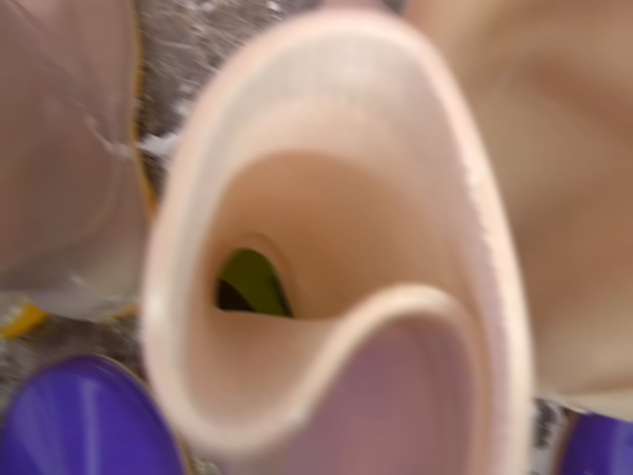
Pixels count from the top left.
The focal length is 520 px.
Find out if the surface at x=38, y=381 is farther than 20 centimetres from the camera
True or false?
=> True
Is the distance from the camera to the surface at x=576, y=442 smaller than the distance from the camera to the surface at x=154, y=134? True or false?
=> True
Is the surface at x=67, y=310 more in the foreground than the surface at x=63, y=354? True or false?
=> True
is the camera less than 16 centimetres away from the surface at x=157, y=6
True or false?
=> False
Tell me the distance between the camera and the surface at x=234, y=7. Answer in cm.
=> Approx. 37.2 centimetres
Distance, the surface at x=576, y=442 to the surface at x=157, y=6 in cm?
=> Approx. 37.2 centimetres
